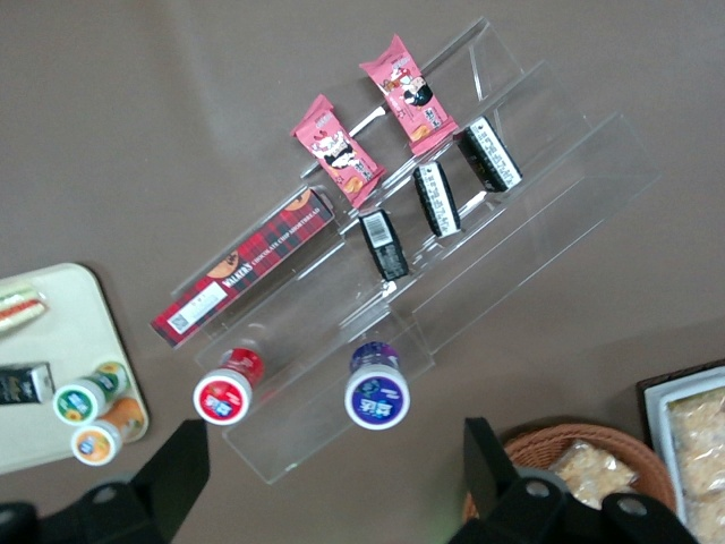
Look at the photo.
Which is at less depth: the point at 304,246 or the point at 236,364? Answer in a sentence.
The point at 236,364 is nearer.
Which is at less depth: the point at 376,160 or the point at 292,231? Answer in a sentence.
The point at 292,231 is nearer.
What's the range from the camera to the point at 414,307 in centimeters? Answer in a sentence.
The depth is 59.8 centimeters.
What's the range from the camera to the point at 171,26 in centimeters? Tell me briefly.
53.2 centimeters from the camera.
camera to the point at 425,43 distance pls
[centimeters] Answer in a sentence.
Its depth is about 53.6 centimeters.
